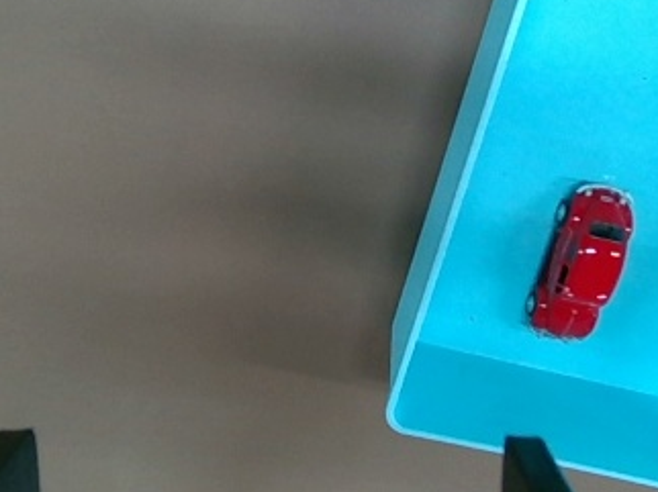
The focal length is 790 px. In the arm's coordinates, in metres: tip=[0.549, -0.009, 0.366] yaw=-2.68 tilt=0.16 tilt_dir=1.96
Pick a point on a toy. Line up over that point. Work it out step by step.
Toy: pixel (595, 221)
Spot straight below the gripper: (313, 107)
Gap right in the picture: about 0.181 m
Gap up in the picture: about -0.071 m
Picture right, in the arm's axes = (cos(yaw), sin(yaw)) = (cos(-2.68), sin(-2.68)) = (-0.895, -0.445)
Picture up, in the arm's axes = (-sin(yaw), cos(yaw)) = (0.445, -0.895)
Move = gap right * picture right + gap up * picture up = 0.181 * (-0.895, -0.445) + (-0.071) * (0.445, -0.895) = (-0.194, -0.017) m
Target = tip + move = (0.549, -0.009) + (-0.194, -0.017) = (0.355, -0.026) m
Distance to move = sqrt((-0.194)^2 + (-0.017)^2) = 0.195 m
Lined up already (within 0.02 m)? 0.195 >= 0.02, so no
